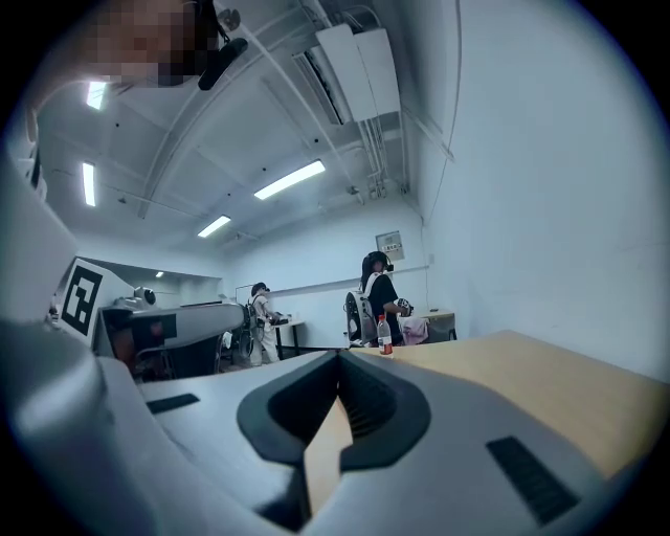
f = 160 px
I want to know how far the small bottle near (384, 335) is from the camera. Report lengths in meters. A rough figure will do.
0.7
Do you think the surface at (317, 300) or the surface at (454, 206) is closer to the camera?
surface at (454, 206)
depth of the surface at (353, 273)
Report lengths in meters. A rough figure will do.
3.2
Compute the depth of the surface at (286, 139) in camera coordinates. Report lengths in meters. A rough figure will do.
1.9
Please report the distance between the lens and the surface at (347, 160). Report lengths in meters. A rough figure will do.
2.4
